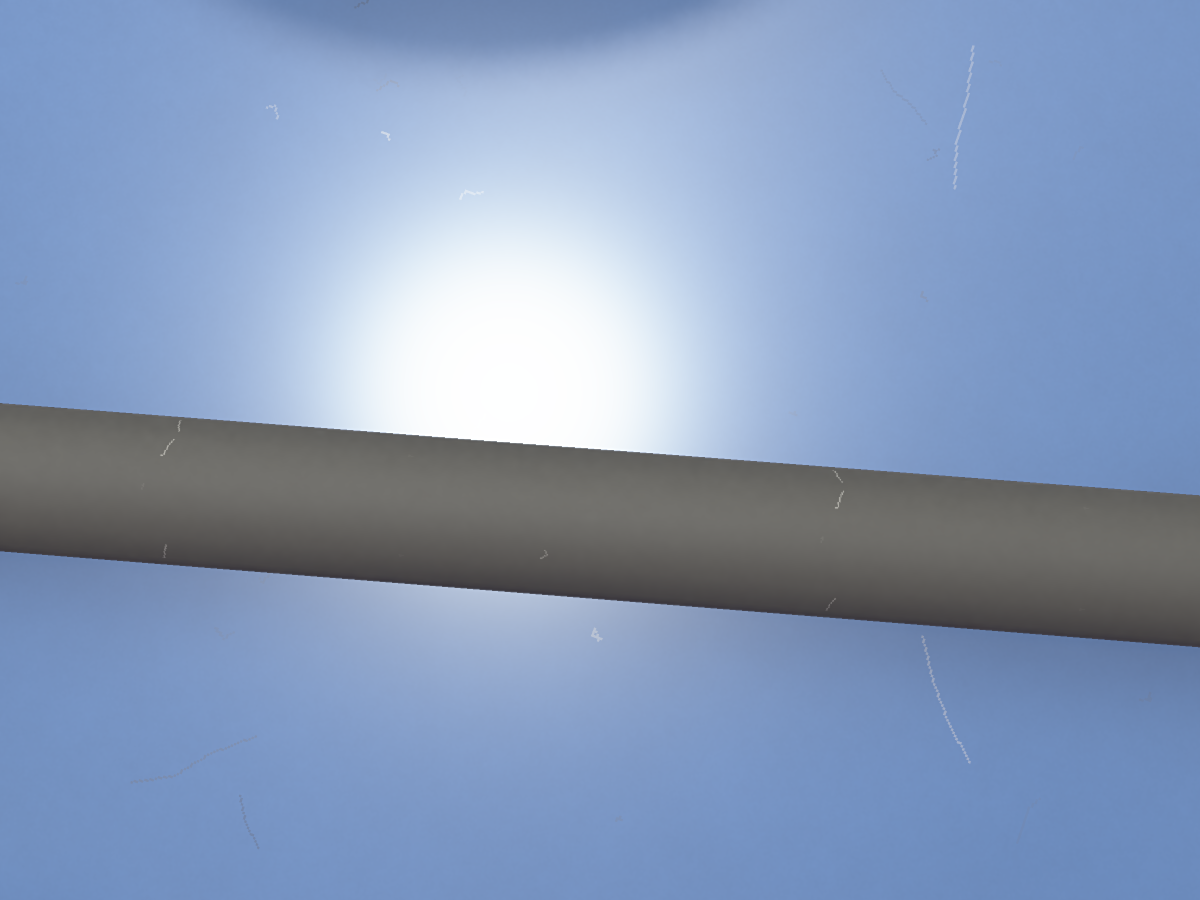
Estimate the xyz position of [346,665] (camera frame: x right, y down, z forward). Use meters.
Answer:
(-0.045, 0.038, 0.234)

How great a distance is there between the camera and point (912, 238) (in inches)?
9.44

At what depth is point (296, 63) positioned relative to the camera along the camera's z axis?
245mm

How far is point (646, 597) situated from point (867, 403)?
0.055 m

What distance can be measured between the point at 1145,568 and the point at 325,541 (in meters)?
0.129

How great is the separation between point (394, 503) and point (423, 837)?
6.2 centimetres

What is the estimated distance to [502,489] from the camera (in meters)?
0.212

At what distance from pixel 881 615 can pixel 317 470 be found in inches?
3.69

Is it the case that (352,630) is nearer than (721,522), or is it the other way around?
(721,522)

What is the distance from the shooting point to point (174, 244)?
243 mm

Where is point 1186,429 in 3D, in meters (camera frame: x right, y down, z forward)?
(0.104, -0.004, 0.236)

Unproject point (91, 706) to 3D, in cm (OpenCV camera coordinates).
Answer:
(-8.9, 4.5, 23.5)

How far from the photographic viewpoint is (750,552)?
21.0 cm

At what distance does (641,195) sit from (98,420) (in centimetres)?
10.1

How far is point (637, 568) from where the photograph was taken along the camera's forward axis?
21.2 centimetres

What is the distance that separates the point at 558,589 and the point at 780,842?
0.198 feet

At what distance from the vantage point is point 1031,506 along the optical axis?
0.695ft

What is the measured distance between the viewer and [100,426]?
218 millimetres

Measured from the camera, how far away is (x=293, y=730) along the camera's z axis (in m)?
0.234
